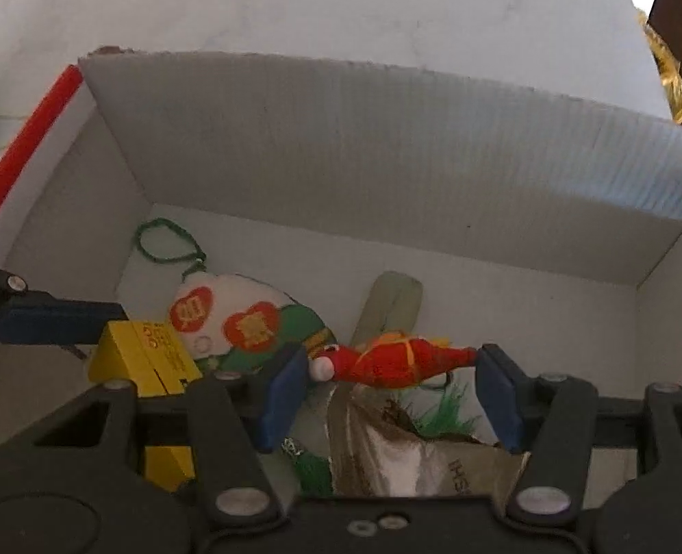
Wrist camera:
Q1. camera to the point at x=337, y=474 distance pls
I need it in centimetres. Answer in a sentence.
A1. The point at x=337, y=474 lies at roughly 16.3 cm from the camera.

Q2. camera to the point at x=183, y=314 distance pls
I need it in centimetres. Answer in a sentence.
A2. The point at x=183, y=314 lies at roughly 20.3 cm from the camera.

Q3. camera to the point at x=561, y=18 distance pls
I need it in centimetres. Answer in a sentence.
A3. The point at x=561, y=18 lies at roughly 33.2 cm from the camera.

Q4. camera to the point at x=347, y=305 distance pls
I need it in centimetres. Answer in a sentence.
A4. The point at x=347, y=305 lies at roughly 24.2 cm from the camera.

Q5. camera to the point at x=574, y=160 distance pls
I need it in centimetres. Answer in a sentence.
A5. The point at x=574, y=160 lies at roughly 16.9 cm from the camera.

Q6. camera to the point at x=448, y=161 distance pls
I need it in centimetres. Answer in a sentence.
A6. The point at x=448, y=161 lies at roughly 19.2 cm from the camera.

